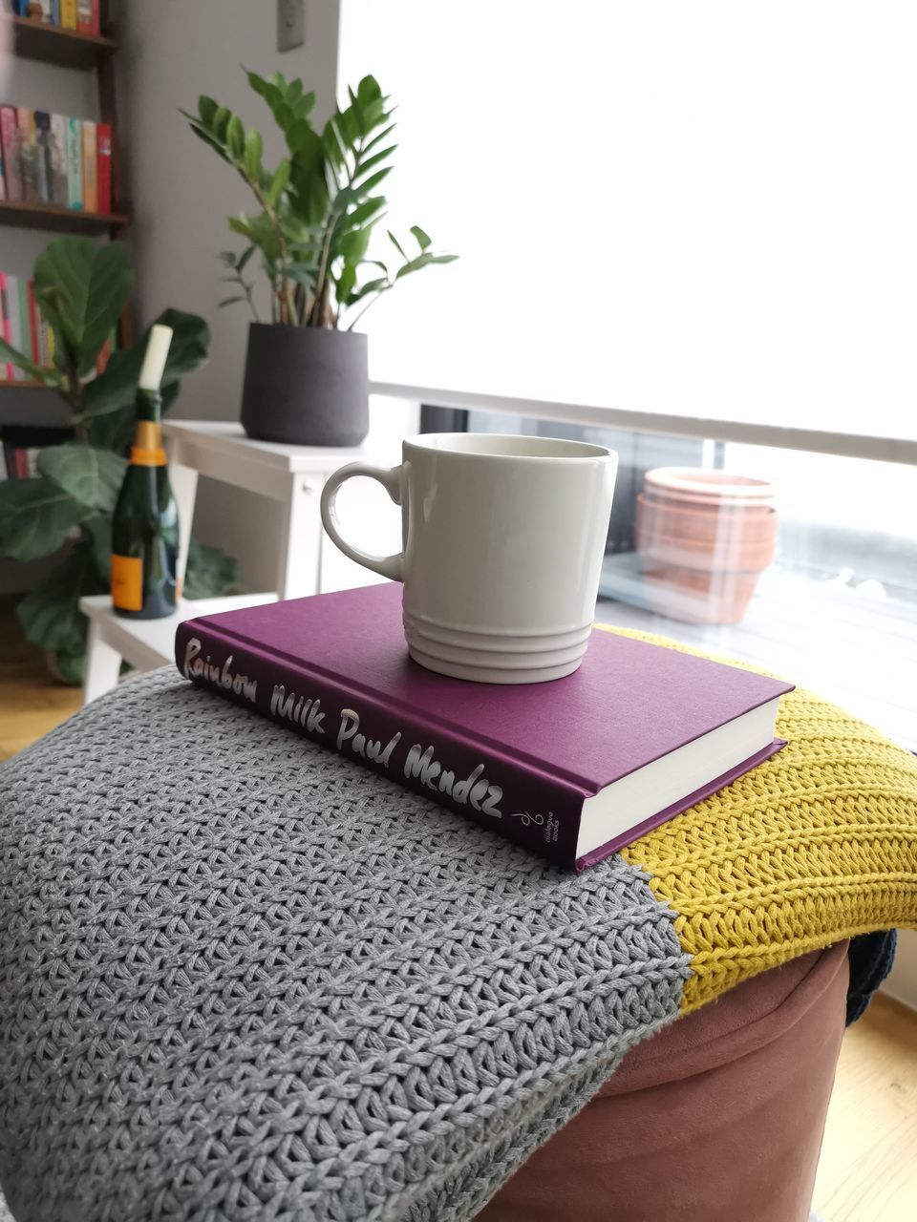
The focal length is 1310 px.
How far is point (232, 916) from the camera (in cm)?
46.9
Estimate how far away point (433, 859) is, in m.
0.488
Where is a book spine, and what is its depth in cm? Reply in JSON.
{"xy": [388, 741], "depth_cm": 52.1}
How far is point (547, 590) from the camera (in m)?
0.528
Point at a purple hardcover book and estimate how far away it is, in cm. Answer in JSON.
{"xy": [493, 731], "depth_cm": 50.2}
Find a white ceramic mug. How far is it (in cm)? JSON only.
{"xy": [493, 550], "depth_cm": 52.2}
